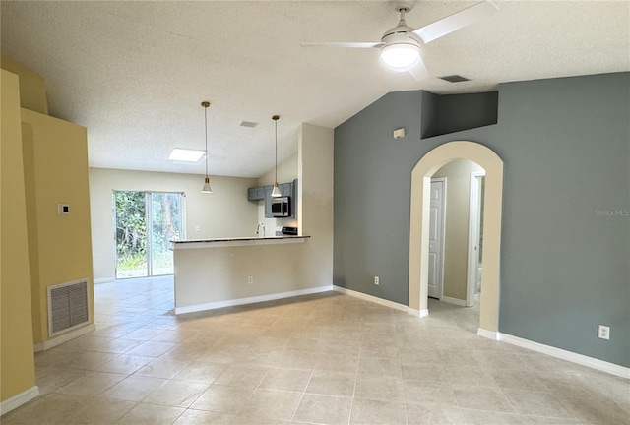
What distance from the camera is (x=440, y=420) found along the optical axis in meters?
2.20

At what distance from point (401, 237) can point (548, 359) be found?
2.18 meters

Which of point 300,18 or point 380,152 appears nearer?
point 300,18

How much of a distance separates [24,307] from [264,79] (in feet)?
10.5

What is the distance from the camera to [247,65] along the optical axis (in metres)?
3.47

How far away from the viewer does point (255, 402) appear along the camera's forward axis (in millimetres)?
2396

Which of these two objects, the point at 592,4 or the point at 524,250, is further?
the point at 524,250

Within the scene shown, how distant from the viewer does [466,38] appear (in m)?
2.83

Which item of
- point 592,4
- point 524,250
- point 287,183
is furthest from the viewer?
point 287,183

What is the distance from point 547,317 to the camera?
3.24 meters

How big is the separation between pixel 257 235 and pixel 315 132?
371 centimetres

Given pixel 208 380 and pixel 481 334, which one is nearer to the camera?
pixel 208 380

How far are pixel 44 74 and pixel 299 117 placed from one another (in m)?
3.19

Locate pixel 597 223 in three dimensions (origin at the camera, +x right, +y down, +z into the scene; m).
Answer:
(2.70, 0.11, 2.95)

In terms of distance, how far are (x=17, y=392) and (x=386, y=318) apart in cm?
381

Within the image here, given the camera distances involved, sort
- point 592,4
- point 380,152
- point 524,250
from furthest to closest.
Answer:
1. point 380,152
2. point 524,250
3. point 592,4

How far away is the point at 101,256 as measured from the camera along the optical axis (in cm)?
632

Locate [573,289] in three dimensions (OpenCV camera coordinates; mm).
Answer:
(2584, 773, 3078)

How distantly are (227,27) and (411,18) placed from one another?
162cm

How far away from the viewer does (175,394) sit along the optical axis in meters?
2.51

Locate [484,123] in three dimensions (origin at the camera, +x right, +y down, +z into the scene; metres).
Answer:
(2.33, -1.22, 4.22)

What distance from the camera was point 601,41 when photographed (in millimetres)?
2494

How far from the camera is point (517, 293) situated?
3455mm
